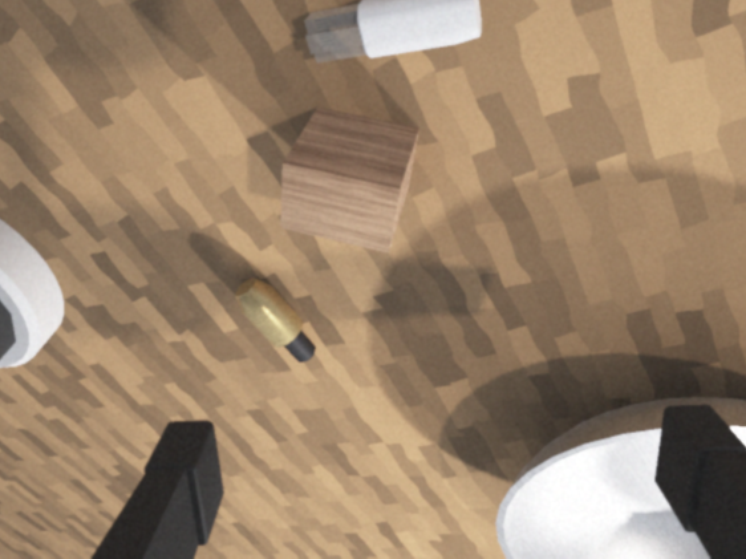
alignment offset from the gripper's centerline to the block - Left 0.8 in and up 2.0 in
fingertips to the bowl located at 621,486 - 6.6 in
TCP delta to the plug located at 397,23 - Left 0.3 in, up 3.5 in and forward 1.9 in
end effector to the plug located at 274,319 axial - 3.7 in
